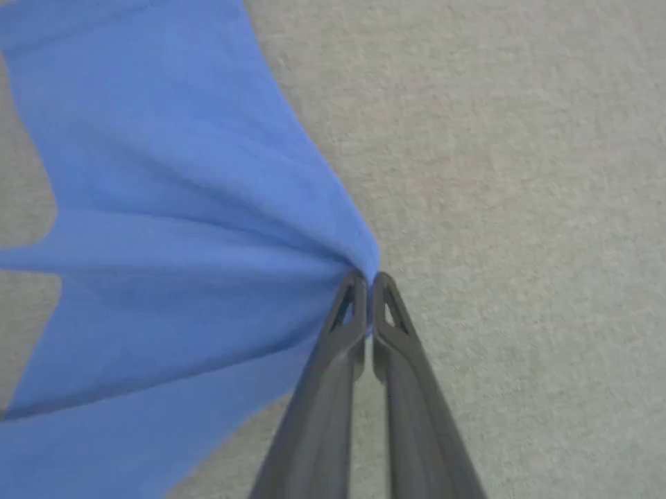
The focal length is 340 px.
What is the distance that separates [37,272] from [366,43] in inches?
6.28

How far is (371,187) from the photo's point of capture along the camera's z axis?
0.137 meters

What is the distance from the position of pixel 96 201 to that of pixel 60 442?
0.089 metres

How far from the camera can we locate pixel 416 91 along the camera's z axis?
14.0 cm

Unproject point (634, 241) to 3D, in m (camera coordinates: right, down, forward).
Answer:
(0.129, -0.003, 0.136)

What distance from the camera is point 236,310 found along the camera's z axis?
0.131 m

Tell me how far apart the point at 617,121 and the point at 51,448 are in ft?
0.857

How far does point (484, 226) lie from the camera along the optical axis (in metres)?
0.136

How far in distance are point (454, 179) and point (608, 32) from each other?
0.105m

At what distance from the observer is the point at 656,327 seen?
5.19 inches

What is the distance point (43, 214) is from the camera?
13.6 cm

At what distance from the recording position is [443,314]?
0.437 feet

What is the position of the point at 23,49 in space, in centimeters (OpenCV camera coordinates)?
(-12.7, -8.2, 14.0)

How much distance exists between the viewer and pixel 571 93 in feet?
0.463

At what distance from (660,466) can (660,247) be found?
9.2cm

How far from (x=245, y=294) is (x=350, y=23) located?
4.76 inches

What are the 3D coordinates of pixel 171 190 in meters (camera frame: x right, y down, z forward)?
(-0.060, -0.022, 0.132)

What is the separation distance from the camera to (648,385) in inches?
5.10
